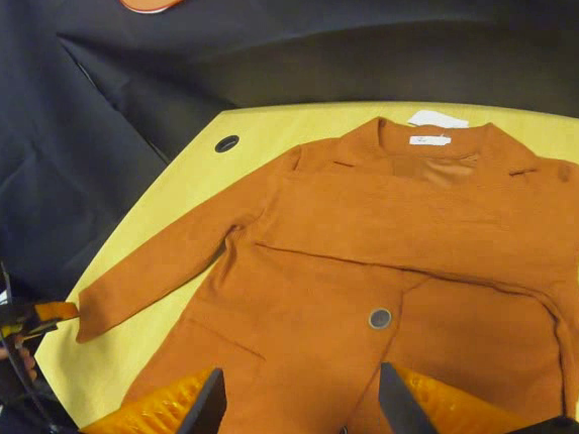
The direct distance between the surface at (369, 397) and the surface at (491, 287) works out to 15.1 cm.
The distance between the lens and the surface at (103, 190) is 84.5 cm.
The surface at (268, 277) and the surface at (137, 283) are 23.8 cm apart.
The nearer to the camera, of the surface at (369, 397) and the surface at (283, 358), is the surface at (369, 397).
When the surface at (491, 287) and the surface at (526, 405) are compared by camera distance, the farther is the surface at (491, 287).
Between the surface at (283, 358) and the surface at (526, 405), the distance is 22.1 cm.
